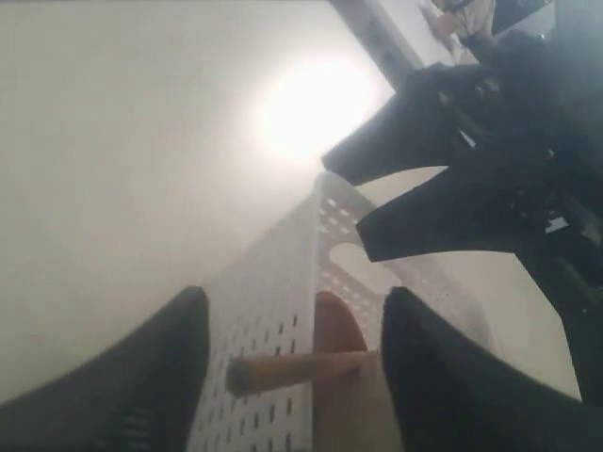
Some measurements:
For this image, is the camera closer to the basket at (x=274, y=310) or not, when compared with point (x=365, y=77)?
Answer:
yes
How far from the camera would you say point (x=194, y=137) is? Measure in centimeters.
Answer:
32.2 centimeters
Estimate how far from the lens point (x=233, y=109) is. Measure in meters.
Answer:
0.379 meters
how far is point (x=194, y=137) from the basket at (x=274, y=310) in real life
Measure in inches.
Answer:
7.8 inches
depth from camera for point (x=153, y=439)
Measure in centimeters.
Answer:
7.6 centimeters
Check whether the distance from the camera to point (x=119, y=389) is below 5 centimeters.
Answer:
no
